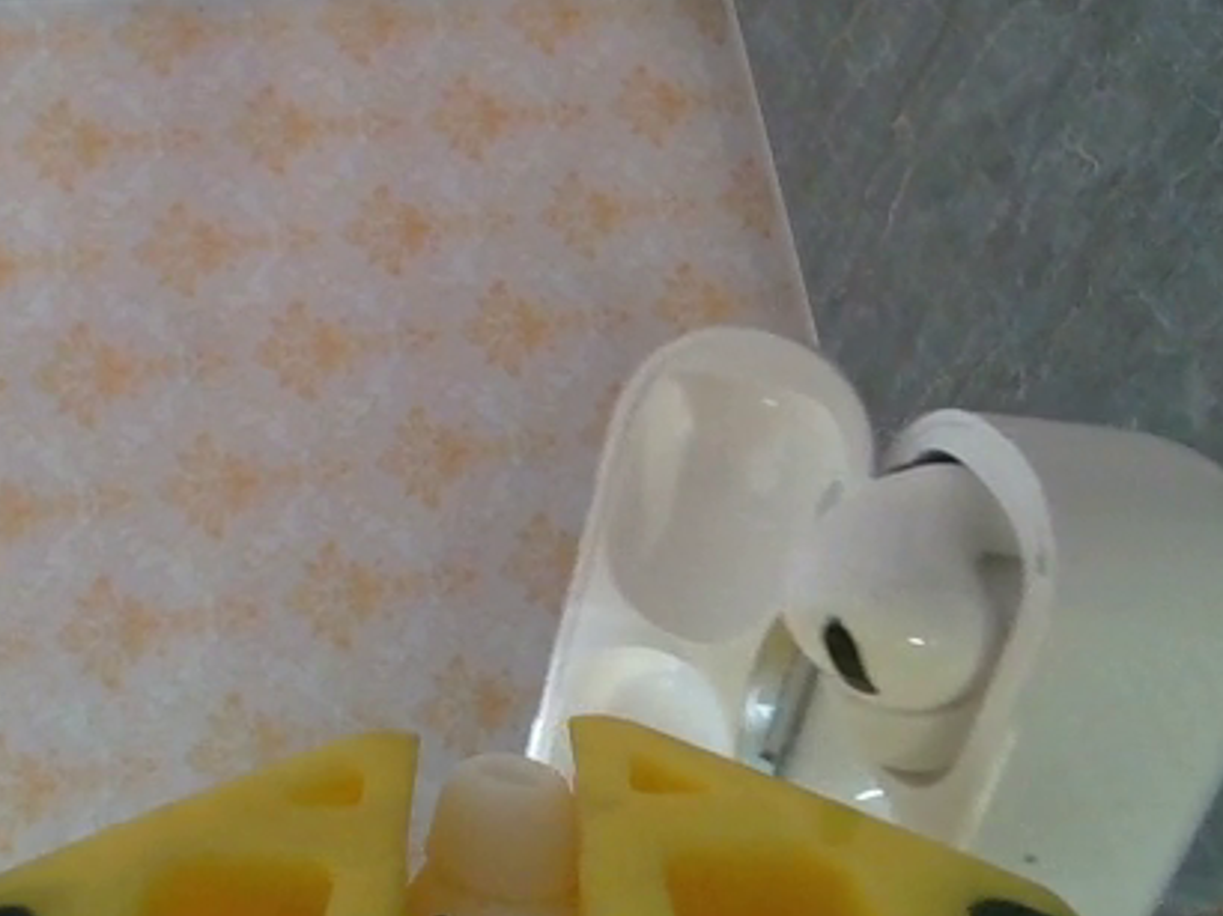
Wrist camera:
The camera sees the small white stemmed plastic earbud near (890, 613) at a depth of 3.2 inches.
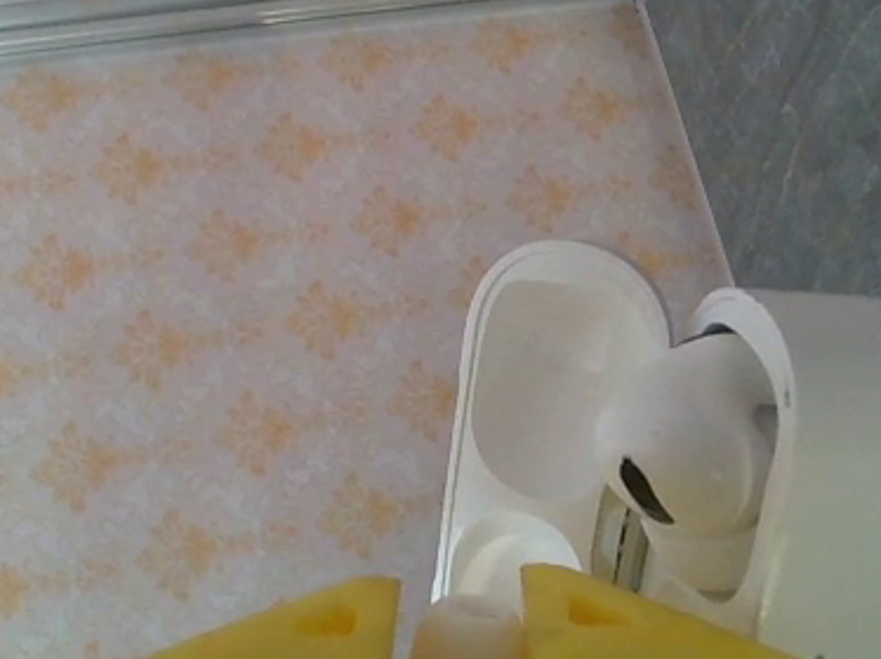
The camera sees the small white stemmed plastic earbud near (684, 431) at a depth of 3.1 inches.
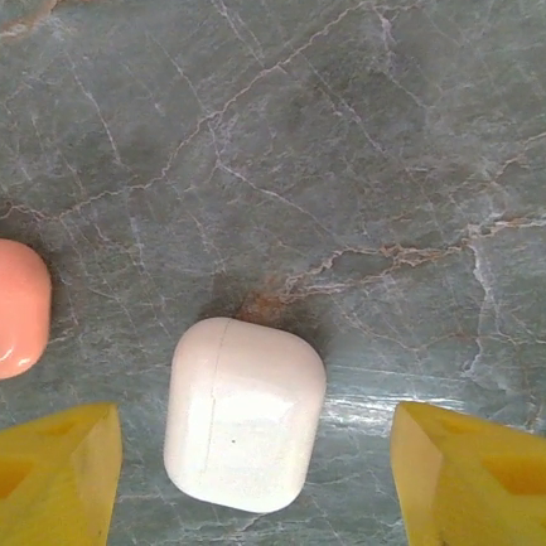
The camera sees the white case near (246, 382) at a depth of 5.2 inches.
